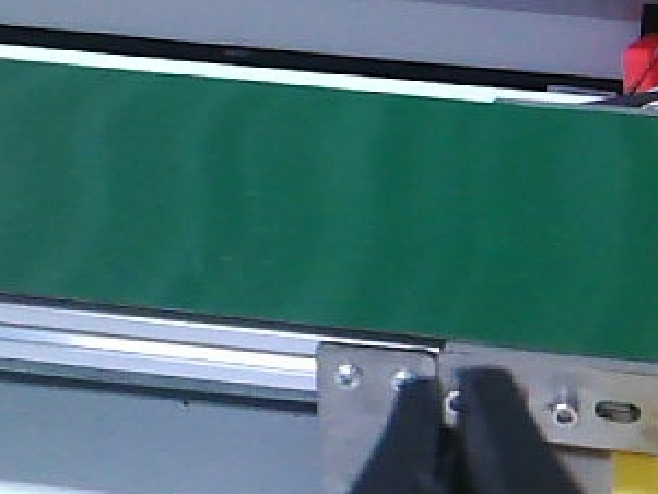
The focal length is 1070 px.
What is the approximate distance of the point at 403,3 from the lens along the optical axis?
1.888 ft

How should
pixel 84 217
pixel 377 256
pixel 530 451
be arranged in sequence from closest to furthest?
1. pixel 530 451
2. pixel 377 256
3. pixel 84 217

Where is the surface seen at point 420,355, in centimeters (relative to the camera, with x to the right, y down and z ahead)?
(2.5, 2.9, 29.2)

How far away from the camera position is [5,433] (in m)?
0.35

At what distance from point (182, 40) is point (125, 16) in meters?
0.03

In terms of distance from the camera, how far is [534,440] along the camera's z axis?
0.10 meters

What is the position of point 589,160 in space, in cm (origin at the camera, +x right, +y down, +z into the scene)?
(9.2, -3.0, 37.2)

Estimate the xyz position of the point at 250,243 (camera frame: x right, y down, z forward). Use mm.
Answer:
(-24, -1, 334)

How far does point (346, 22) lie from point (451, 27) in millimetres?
58

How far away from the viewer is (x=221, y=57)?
24.41 inches

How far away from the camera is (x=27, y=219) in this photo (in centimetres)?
34.9

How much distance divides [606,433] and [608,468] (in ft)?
0.05

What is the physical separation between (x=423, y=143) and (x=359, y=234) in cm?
6.4

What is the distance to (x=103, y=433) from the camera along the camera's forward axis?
34.7cm

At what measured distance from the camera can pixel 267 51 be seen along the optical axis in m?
0.61

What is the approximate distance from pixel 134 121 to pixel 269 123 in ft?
0.16

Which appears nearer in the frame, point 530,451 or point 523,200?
point 530,451

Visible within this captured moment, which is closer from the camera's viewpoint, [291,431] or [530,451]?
[530,451]

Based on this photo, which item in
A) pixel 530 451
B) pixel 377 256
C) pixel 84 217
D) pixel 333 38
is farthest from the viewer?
pixel 333 38

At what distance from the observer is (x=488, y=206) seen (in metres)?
0.35

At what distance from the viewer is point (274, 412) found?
1.075ft

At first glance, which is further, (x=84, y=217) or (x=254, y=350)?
(x=84, y=217)

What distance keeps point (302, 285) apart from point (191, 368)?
0.04 meters
